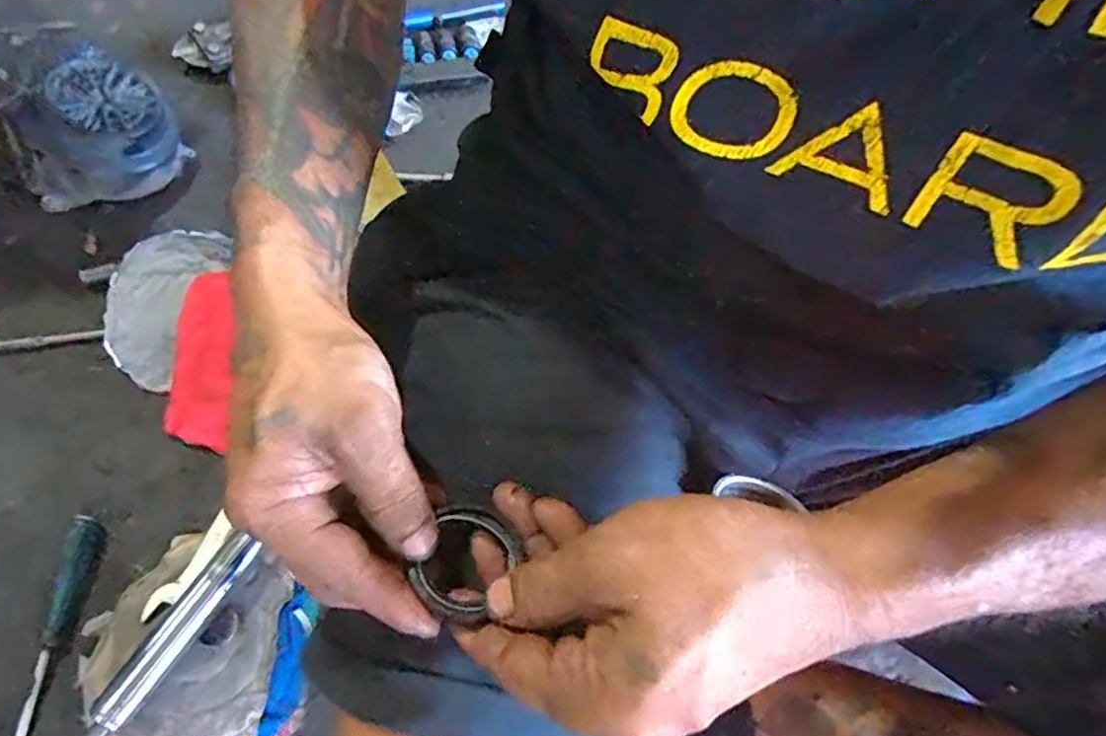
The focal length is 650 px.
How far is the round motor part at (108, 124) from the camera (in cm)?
70.4
